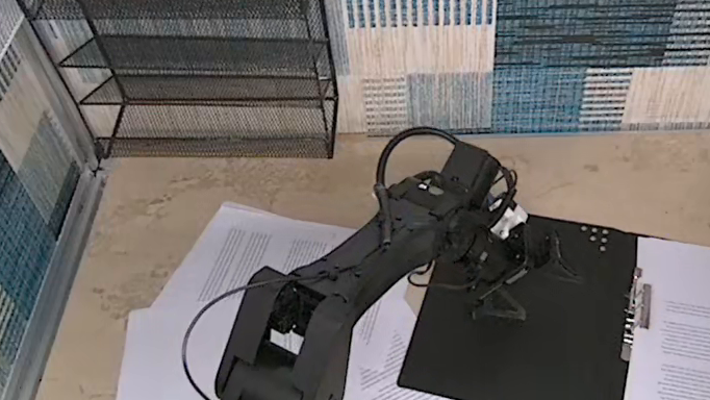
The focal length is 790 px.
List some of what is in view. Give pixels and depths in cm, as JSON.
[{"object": "black wire mesh file rack", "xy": [173, 36], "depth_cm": 112.1}]
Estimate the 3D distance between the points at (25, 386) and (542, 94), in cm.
82.8
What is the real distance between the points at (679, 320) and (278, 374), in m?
0.582
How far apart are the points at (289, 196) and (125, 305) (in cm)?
27.1
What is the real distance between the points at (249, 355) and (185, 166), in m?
0.657
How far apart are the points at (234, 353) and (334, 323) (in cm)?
9.5
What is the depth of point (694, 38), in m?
1.152
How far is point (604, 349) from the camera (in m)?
1.005
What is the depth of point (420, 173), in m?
0.877
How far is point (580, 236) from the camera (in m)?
1.116
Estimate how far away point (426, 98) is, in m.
1.219
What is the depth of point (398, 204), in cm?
78.4
